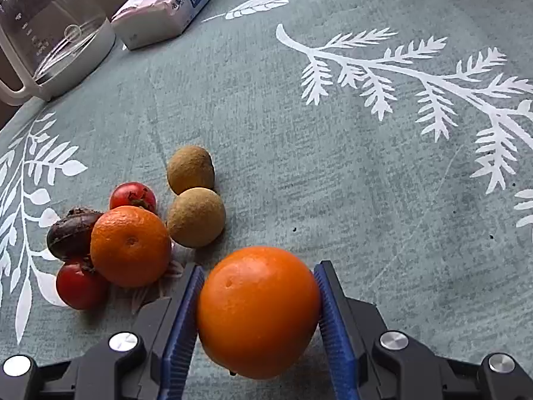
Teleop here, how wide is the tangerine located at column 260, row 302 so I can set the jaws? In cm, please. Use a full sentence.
For the tangerine located at column 260, row 302, the width is 3.4 cm.
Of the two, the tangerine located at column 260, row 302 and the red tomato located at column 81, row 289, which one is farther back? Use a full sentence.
Ranking the tangerine located at column 260, row 302 and the red tomato located at column 81, row 289 by depth, the farther comes out as the red tomato.
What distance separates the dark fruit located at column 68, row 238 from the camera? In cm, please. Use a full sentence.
From where the picture was taken, the dark fruit located at column 68, row 238 is about 17.2 cm away.
